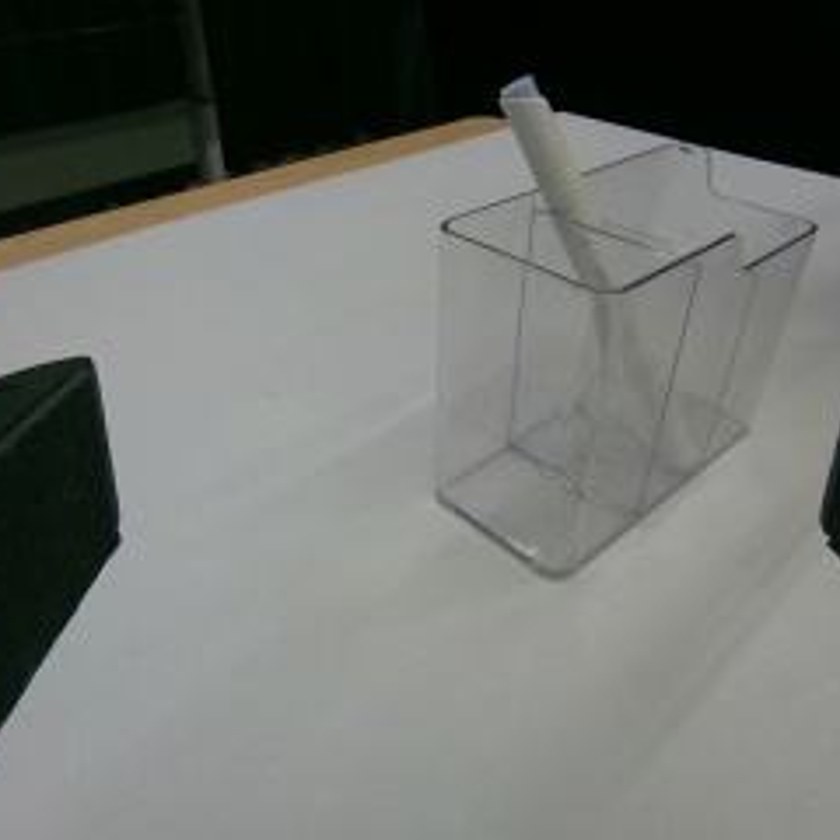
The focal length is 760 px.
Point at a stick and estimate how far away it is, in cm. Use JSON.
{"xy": [554, 166], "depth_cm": 23.7}
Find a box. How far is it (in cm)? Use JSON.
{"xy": [617, 372], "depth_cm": 20.2}
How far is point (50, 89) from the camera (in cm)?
170.4
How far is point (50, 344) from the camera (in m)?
0.37
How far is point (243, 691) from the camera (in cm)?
21.3
